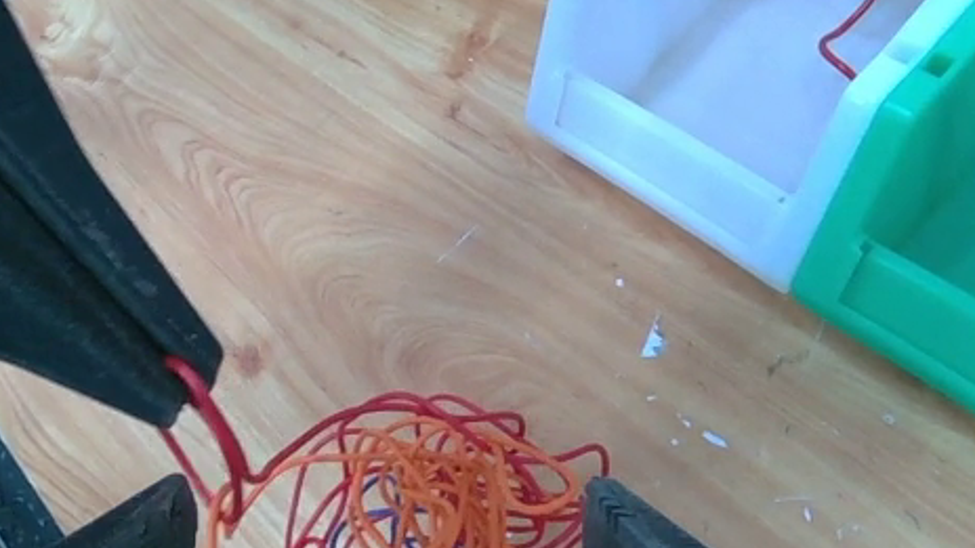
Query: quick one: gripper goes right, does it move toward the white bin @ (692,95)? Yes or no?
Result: yes
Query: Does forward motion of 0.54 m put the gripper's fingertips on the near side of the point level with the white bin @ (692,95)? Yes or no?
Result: no
